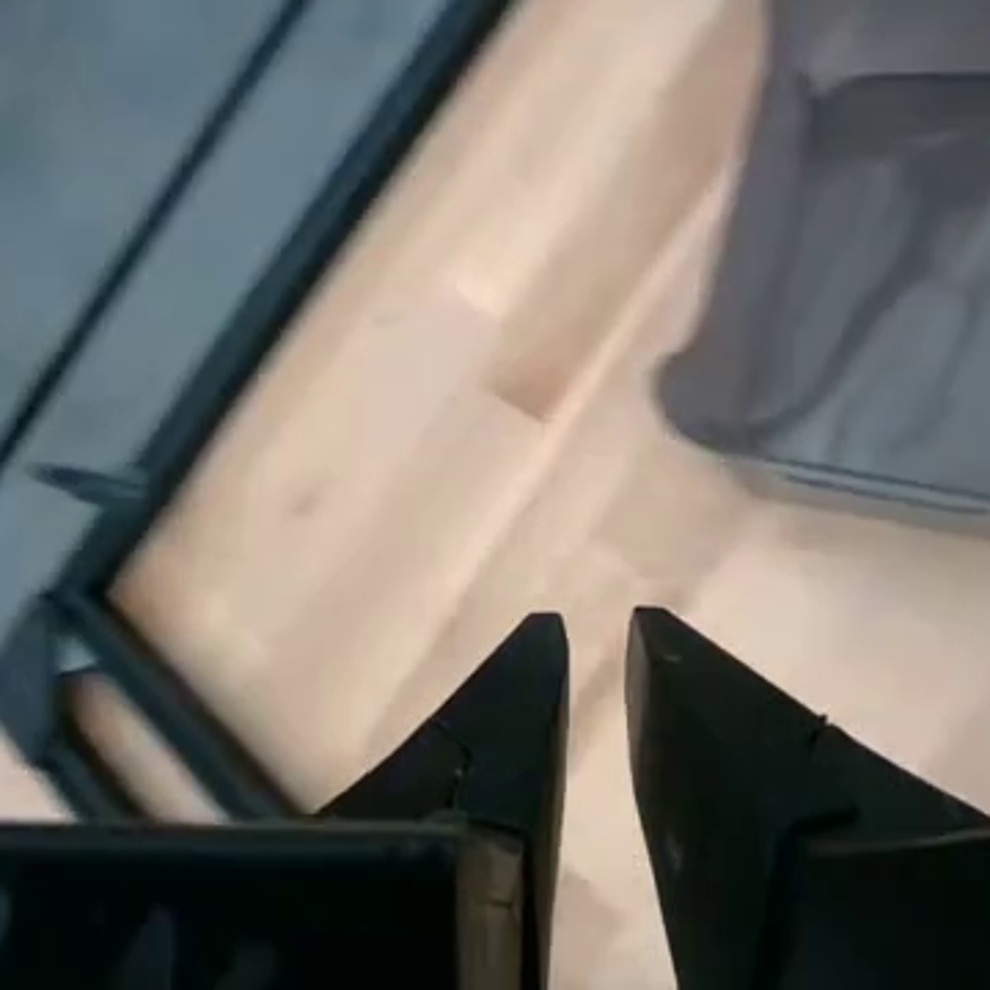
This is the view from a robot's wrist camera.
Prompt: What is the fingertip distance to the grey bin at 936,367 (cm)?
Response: 26.5 centimetres

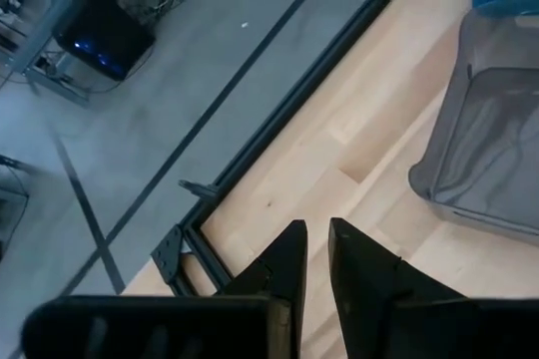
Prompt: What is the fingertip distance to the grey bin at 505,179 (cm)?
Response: 28.5 centimetres

